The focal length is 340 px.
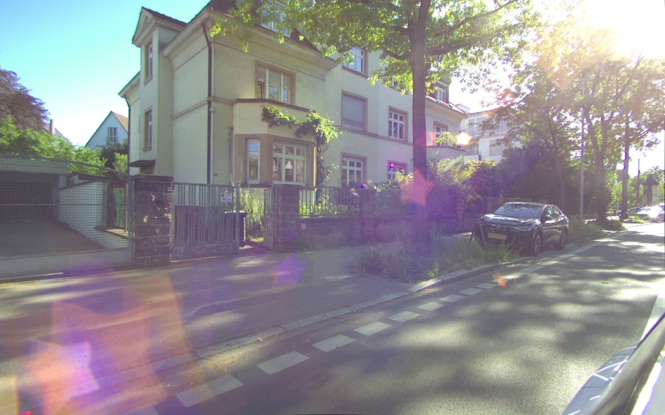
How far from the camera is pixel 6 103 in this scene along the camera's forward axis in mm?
34351

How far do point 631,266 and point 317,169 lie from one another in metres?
11.8

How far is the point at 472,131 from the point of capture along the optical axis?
136 ft

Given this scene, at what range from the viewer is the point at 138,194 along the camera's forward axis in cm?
688

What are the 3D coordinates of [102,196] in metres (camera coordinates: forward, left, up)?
(10.62, 6.98, 0.21)

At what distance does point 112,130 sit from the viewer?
53.2 meters

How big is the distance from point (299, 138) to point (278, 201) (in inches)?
223

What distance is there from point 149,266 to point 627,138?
40.9 m

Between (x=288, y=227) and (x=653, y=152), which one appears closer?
(x=288, y=227)

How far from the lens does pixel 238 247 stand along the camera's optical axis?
33.0 feet

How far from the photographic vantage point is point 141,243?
6864 millimetres

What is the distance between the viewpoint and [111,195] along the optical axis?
31.8 ft

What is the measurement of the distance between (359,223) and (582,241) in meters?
10.4

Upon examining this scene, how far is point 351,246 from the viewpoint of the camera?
1037 centimetres

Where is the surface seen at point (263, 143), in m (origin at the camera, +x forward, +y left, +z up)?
(13.31, 2.51, 2.26)

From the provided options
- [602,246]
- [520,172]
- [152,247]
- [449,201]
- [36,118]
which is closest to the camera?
[152,247]

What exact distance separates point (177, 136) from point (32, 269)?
1090cm

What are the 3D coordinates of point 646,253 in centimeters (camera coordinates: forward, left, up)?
(1090, -1009, -152)

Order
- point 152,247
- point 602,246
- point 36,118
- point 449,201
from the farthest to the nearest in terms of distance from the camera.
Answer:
point 36,118 → point 449,201 → point 602,246 → point 152,247

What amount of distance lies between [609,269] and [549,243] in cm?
314

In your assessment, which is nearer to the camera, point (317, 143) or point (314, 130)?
point (314, 130)

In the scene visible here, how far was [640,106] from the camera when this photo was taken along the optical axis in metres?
26.1

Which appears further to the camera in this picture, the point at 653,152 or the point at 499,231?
the point at 653,152
